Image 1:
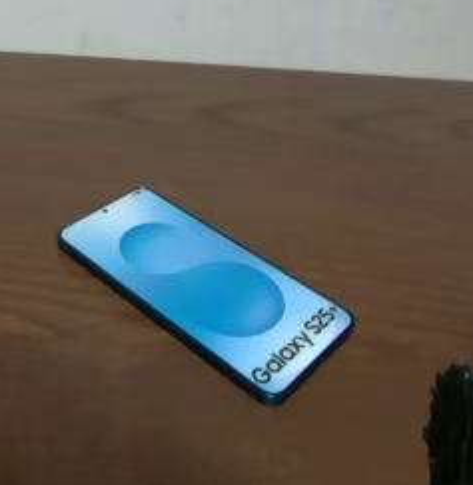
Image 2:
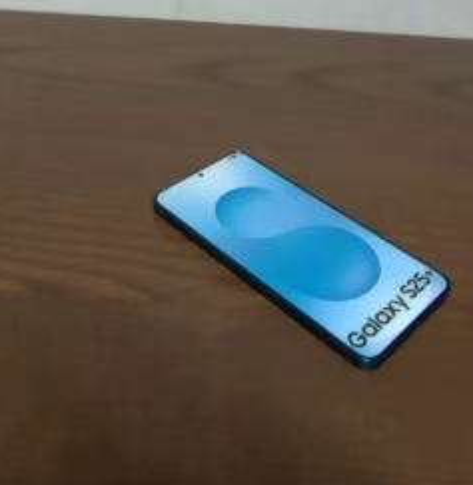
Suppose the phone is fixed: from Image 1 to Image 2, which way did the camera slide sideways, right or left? Left.
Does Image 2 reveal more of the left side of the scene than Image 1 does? Yes.
